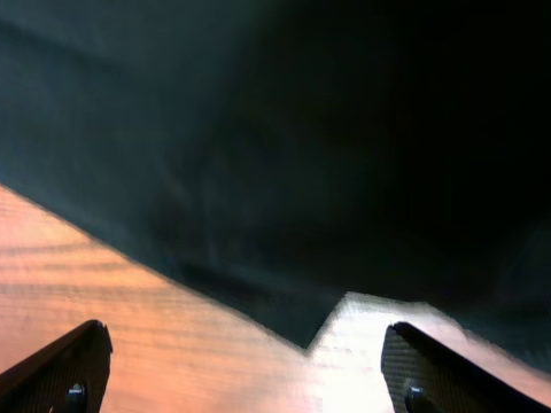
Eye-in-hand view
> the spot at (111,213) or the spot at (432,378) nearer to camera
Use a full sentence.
Of the spot at (111,213) and the spot at (432,378), the one in front from the camera's view is the spot at (432,378).
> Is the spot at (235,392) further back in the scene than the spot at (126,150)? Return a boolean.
true
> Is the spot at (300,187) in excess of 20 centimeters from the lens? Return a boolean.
false
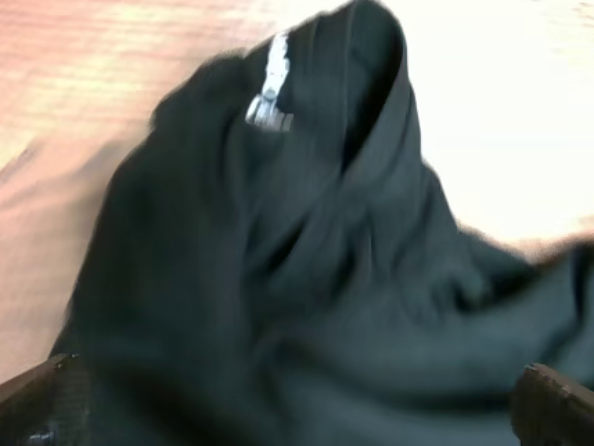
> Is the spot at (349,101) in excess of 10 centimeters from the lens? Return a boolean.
true
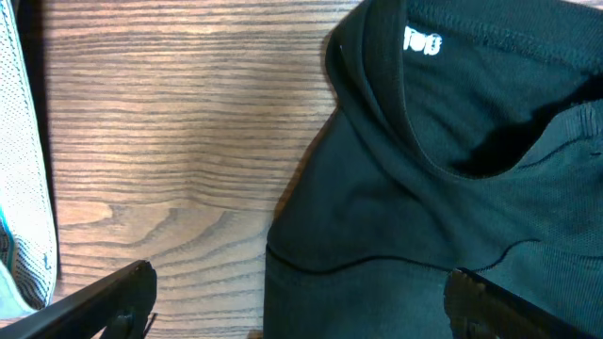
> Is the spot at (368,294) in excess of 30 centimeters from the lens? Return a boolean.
false
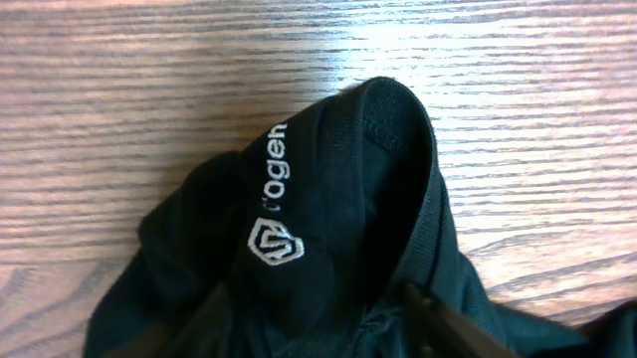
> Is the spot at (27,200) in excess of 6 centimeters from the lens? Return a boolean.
true
